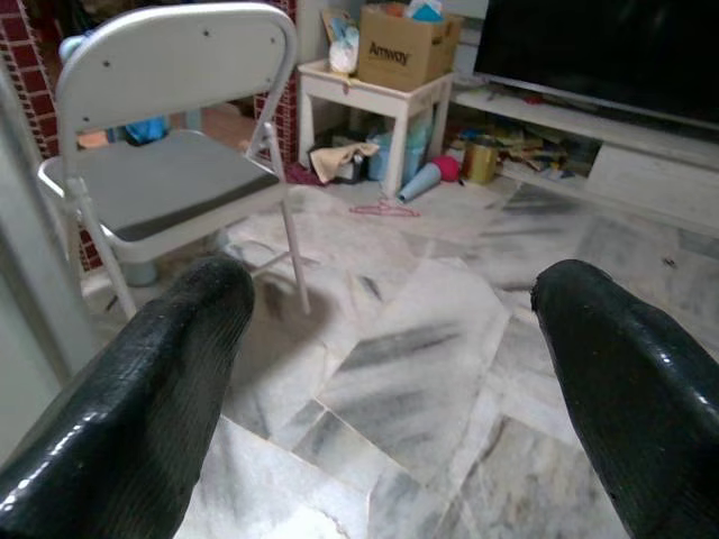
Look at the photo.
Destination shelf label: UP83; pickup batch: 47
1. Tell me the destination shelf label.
The destination shelf label is UP83.
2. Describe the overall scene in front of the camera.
This is an indoor room with a grey and white marble-patterned floor, with two dark gripper fingers in the foreground. A folding chair stands on the left, and a small white table with a cardboard box on it is at the back. On the right, a large dark screen sits above a low shelf full of assorted clutter.
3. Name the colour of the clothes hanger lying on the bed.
Pink, but it's on the floor.
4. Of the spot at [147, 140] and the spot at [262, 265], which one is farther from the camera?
Between the spot at [262, 265] and the spot at [147, 140], the greater distance from the camera belongs to the spot at [262, 265].
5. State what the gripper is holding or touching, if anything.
Nothing; the gripper is empty.
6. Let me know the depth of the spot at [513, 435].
From the viewpoint of this photo, the spot at [513, 435] is 960 millimetres away.
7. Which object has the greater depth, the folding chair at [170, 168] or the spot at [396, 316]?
Between the folding chair at [170, 168] and the spot at [396, 316], the more distant from the lens is the spot at [396, 316].
